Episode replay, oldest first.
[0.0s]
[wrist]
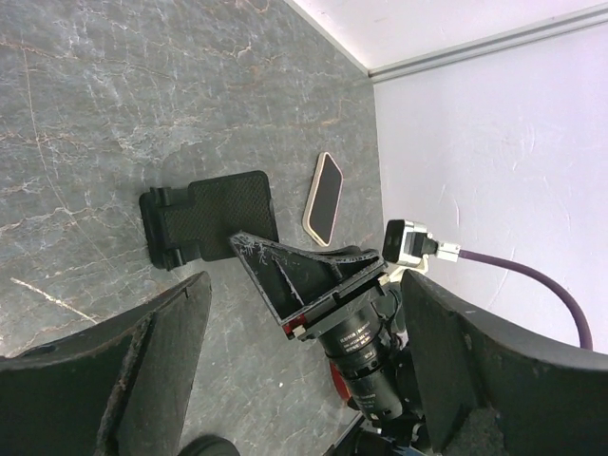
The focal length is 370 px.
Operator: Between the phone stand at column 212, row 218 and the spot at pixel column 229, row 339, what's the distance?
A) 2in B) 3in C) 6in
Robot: C)
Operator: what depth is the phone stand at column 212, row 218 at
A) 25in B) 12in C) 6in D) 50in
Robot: B)
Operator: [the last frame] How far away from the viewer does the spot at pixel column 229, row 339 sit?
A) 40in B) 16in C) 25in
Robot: B)
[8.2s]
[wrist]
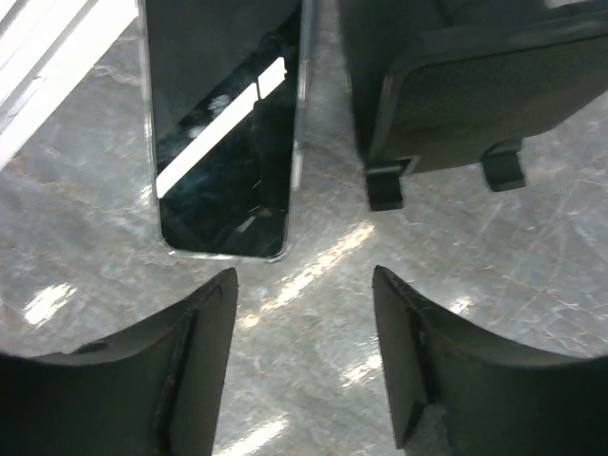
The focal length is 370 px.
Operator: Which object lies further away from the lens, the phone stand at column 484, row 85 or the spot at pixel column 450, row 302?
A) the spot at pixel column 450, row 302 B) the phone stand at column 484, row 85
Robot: A)
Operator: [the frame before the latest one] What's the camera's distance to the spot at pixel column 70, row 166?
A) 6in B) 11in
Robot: B)
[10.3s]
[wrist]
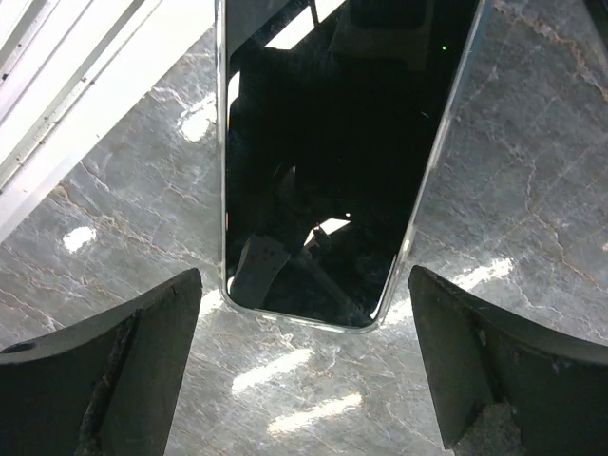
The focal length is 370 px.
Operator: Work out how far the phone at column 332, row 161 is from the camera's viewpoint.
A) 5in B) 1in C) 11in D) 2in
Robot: A)
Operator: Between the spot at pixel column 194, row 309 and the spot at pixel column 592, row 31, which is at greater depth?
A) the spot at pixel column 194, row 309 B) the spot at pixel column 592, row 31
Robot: A)
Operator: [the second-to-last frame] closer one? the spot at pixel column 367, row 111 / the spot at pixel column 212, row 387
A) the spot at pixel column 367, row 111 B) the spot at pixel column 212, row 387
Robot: B)
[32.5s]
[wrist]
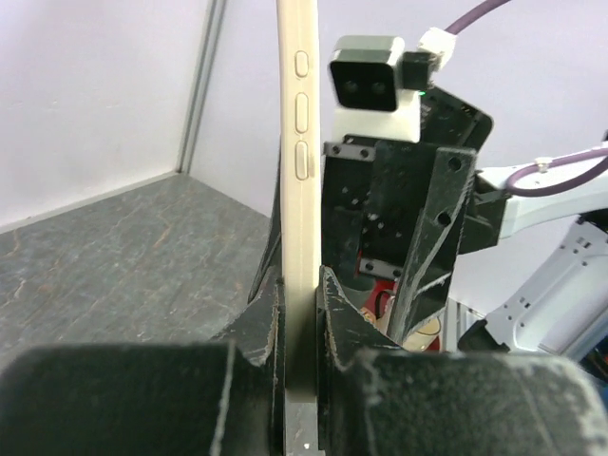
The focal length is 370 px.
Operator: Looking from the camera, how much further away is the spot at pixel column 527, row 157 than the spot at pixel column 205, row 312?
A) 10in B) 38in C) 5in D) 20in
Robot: C)
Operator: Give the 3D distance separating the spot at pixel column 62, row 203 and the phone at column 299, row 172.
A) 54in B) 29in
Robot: B)
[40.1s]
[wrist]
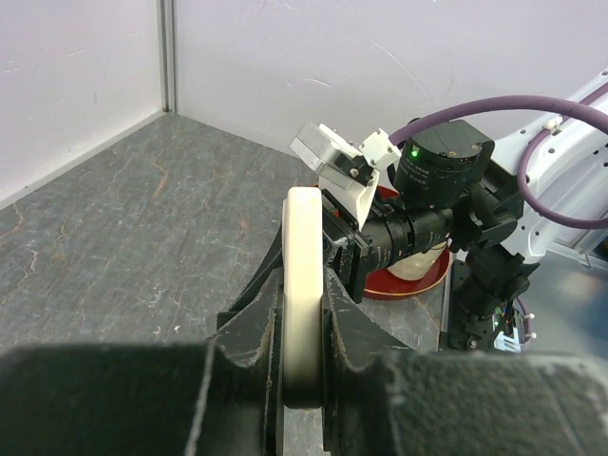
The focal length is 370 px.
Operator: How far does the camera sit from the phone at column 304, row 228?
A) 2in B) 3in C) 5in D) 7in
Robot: C)
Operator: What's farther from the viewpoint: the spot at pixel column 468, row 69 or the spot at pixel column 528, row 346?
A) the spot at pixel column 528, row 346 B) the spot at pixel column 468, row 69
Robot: B)
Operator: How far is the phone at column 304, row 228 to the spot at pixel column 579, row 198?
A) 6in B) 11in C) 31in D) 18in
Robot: D)
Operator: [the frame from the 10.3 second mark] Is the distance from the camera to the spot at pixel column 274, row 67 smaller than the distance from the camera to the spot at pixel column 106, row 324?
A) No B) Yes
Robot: A)
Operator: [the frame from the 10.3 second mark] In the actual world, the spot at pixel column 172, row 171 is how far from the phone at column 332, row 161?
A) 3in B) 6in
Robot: A)
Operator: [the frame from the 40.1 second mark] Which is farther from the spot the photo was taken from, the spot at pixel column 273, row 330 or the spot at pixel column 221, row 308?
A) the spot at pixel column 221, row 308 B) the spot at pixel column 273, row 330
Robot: A)
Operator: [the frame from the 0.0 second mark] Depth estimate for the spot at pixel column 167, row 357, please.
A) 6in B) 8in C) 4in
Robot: C)
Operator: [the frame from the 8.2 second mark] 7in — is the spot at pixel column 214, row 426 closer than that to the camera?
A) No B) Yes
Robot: B)
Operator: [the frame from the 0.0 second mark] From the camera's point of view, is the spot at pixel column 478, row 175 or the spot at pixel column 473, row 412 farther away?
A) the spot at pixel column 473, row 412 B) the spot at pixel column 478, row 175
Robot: B)
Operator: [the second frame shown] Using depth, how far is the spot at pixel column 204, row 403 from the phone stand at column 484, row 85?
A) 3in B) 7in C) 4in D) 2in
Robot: C)
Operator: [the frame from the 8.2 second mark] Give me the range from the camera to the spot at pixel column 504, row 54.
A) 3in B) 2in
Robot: A)
